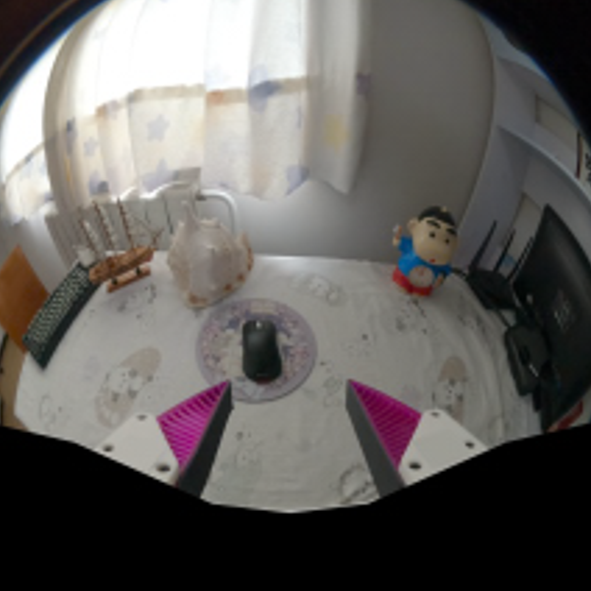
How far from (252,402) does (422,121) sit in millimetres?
861

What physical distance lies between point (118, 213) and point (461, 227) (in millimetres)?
1254

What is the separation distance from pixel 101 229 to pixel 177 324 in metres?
0.270

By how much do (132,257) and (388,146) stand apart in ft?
2.561

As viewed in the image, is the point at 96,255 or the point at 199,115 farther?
the point at 199,115

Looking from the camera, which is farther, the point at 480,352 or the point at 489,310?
the point at 489,310

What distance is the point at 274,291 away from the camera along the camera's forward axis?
543mm

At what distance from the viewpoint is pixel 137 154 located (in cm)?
50.0

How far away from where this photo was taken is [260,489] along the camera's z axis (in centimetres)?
27.4

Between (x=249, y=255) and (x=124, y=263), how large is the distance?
31.6 cm

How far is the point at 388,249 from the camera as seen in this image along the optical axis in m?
0.893

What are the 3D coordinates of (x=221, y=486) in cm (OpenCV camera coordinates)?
(-10.9, 28.9, 26.7)

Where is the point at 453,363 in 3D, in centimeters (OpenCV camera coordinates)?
(35.1, 15.3, 44.4)

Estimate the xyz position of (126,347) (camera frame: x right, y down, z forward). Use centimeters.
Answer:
(-33.9, 10.6, 39.7)

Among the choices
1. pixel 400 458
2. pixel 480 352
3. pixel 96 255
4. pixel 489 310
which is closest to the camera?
pixel 400 458

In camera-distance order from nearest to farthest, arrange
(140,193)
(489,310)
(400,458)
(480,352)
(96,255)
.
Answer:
(400,458), (96,255), (480,352), (489,310), (140,193)

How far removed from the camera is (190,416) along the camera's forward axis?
0.340ft

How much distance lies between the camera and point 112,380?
0.344m

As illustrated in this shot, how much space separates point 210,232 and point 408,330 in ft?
1.537

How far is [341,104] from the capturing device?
0.470 meters

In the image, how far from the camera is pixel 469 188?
2.112ft

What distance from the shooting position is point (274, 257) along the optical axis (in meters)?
0.619

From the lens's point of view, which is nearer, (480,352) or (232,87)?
(232,87)
